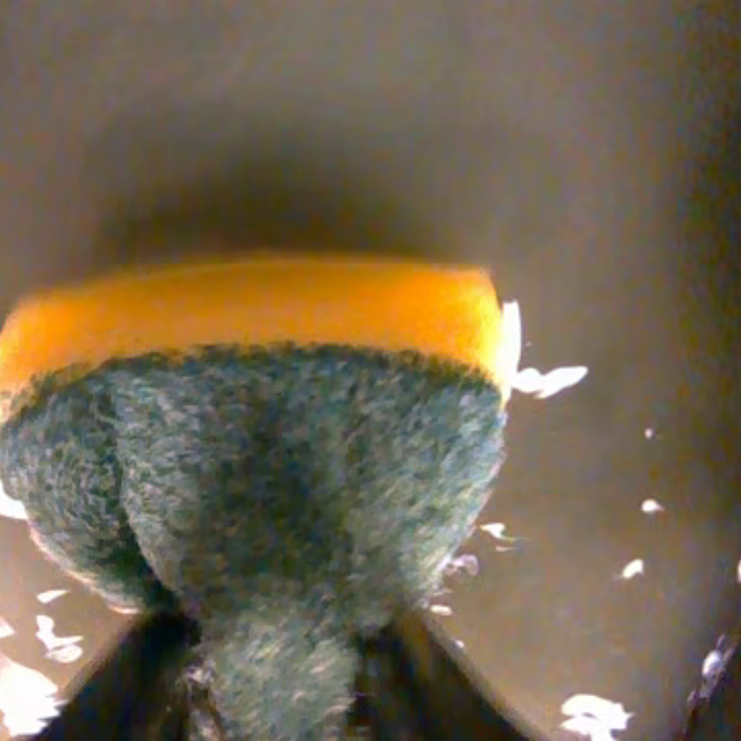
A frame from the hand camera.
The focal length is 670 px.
The distance separating the sponge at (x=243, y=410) from the fingertips is 4.4 centimeters.
